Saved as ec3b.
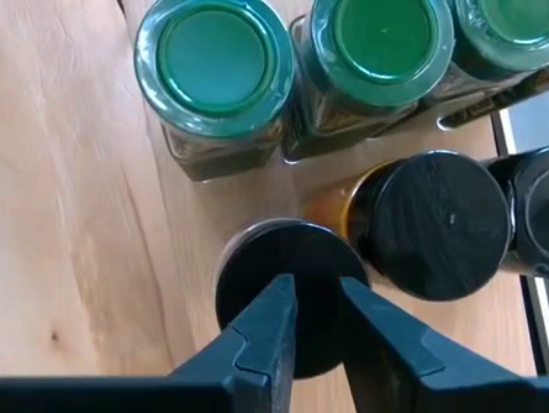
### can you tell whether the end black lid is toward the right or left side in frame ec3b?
Right.

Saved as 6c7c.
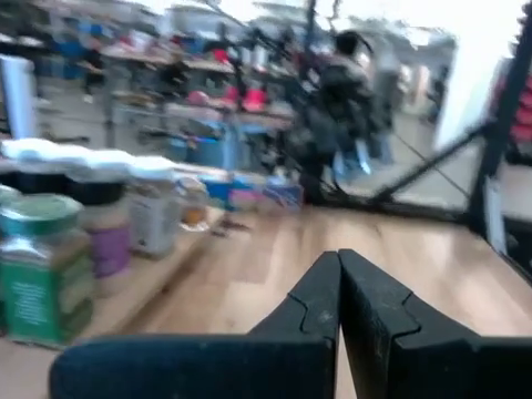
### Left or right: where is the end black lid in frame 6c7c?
Left.

